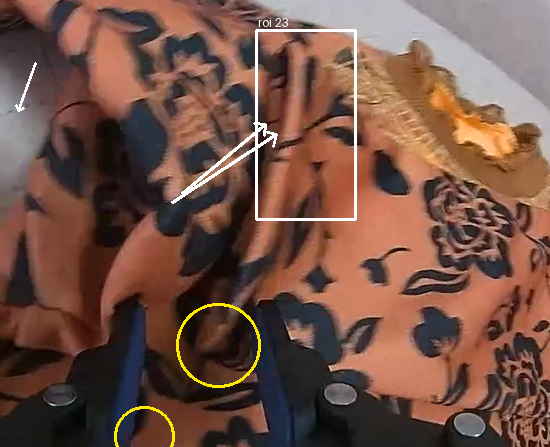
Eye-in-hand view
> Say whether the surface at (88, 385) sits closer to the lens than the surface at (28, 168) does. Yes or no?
Yes.
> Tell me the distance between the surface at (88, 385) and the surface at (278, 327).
1.9 inches.
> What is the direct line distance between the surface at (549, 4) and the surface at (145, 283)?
22.4 inches.
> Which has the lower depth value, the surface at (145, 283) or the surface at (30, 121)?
The surface at (145, 283).
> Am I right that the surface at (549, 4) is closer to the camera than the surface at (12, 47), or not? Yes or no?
No.
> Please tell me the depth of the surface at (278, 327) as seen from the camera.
4.2 inches.
